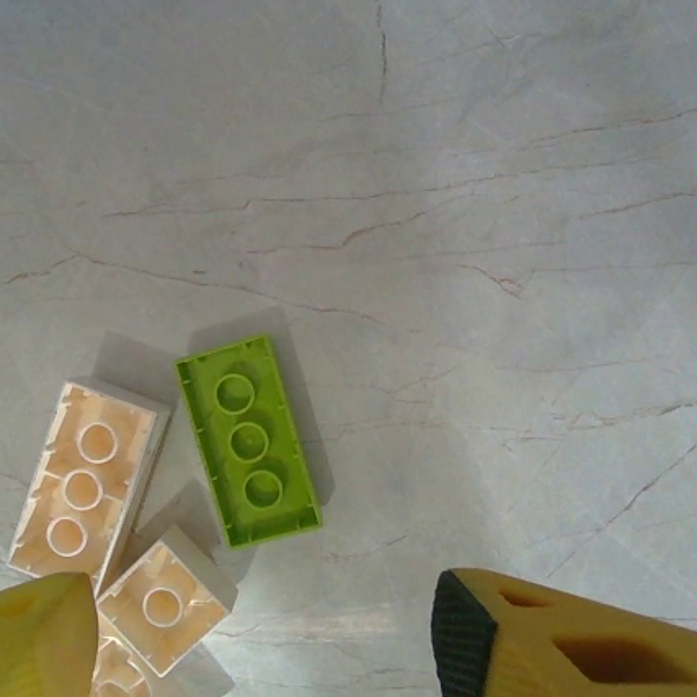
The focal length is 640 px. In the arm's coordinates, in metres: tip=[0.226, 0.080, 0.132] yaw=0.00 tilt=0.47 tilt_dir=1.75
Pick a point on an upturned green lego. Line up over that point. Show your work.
Upturned green lego: at (248, 438)
Where the gripper would land: (296, 474)
Error right in the picture ≈ -0.016 m
Error up in the picture ≈ 0.011 m
Picture right, in the arm's axes = (cos(yaw), sin(yaw)) = (cos(0.00), sin(0.00)) = (1.000, 0.000)
Picture up, in the arm's axes = (-sin(yaw), cos(yaw)) = (0.000, 1.000)
Move = error right · picture right + error up · picture up = -0.016 · (1.000, 0.000) + 0.011 · (0.000, 1.000) = (-0.016, 0.011) m
New position = tip + move = (0.226, 0.080) + (-0.016, 0.011) = (0.210, 0.091) m
Length of the move = √((-0.016)² + 0.011²) = 0.019 m
Lined up before the move (within 0.02 m)? 0.019 < 0.02, so yes
